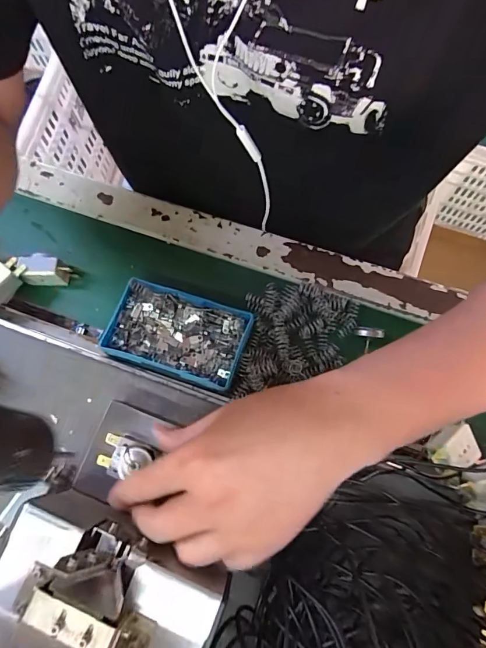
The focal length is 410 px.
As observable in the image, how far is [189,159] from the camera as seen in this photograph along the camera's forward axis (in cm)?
37.6

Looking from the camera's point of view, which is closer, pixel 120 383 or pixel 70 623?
pixel 70 623

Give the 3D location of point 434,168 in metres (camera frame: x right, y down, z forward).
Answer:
(0.139, -0.113, 0.299)

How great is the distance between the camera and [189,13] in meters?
0.245

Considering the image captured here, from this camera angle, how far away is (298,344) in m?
0.359

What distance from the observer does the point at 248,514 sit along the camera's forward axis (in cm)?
21.8

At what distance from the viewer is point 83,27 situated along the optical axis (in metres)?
0.271

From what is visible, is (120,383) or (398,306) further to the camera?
(398,306)

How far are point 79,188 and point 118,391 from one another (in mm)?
214

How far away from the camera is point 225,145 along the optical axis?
35.4 centimetres

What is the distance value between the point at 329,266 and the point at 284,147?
112 mm

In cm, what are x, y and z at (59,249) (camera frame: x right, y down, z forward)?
(-17.4, -7.1, 39.1)

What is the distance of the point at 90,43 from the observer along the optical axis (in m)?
0.279

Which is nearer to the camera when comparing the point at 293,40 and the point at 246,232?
the point at 293,40

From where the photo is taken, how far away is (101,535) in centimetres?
23.8

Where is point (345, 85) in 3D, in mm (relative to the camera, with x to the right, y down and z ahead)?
(63, -147, 254)

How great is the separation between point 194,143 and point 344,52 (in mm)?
161

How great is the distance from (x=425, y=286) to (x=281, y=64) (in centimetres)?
22.7

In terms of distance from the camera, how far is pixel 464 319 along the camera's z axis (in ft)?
0.743

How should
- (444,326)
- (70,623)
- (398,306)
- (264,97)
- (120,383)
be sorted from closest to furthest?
(70,623), (444,326), (264,97), (120,383), (398,306)

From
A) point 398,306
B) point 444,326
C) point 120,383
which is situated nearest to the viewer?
point 444,326

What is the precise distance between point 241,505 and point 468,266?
108.9 cm

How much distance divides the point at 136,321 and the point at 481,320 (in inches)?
10.33
